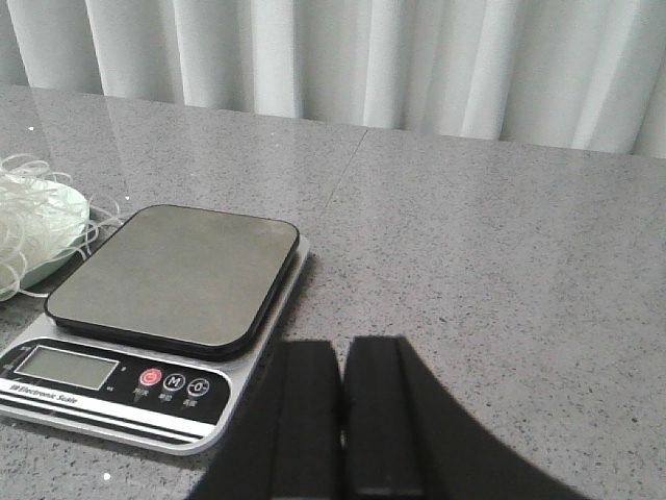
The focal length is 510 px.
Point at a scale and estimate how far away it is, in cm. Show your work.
Position in the image: (142, 353)
Endpoints: (49, 296), (265, 346)
Apparent span = sqrt((265 - 49)**2 + (346 - 296)**2) = 222 px
Actual span ~ 14.3 cm
Depth = focal length * actual span / apparent span = 510 * 14.3 / 222 = 32.9 cm
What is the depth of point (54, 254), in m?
0.396
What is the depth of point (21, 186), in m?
0.436
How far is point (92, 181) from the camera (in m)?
0.538
